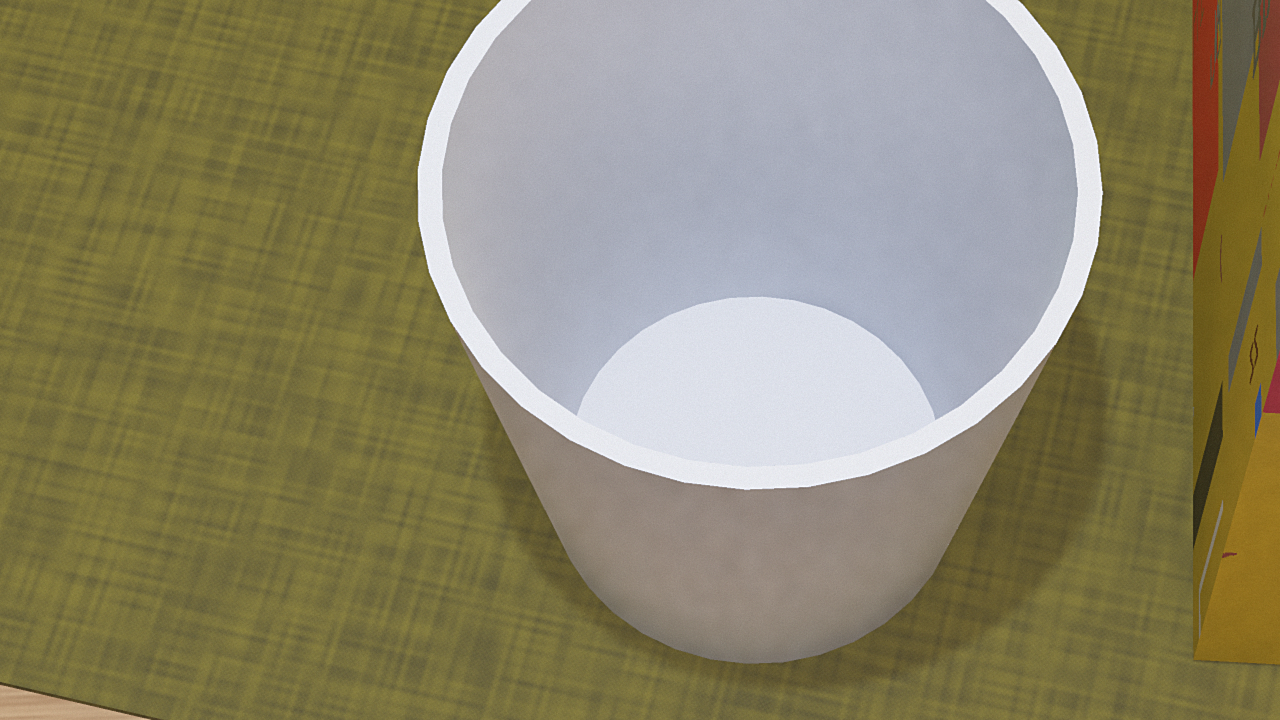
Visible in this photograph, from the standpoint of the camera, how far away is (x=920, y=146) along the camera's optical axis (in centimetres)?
50.6

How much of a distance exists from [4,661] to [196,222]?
0.075 meters

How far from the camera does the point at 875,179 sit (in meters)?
0.517

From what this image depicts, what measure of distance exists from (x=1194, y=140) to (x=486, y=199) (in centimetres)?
12.7

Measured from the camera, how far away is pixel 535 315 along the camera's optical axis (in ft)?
1.682

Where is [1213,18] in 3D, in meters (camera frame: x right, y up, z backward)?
(0.083, 0.050, -0.539)

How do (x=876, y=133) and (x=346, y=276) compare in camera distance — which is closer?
(x=876, y=133)

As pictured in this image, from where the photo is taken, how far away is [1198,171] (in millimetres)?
550

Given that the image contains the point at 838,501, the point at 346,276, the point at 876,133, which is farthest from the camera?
the point at 346,276

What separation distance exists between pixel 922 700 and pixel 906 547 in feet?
0.131

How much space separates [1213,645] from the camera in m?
0.517

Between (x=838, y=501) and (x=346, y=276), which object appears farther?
(x=346, y=276)

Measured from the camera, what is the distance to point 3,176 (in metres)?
0.564

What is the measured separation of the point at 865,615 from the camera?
51.3 cm

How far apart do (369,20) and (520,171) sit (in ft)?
0.292

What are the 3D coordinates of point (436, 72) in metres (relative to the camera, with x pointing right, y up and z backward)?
(-0.031, 0.044, -0.571)

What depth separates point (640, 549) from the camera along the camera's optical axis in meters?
0.481

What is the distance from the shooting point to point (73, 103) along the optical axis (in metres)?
0.569

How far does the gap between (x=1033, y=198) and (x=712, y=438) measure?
0.074 m

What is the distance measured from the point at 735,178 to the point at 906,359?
0.039 meters

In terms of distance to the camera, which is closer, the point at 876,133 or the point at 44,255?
the point at 876,133

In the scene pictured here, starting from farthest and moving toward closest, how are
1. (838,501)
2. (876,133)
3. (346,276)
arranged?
1. (346,276)
2. (876,133)
3. (838,501)

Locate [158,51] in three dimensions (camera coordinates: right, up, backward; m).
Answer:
(-0.074, 0.048, -0.573)
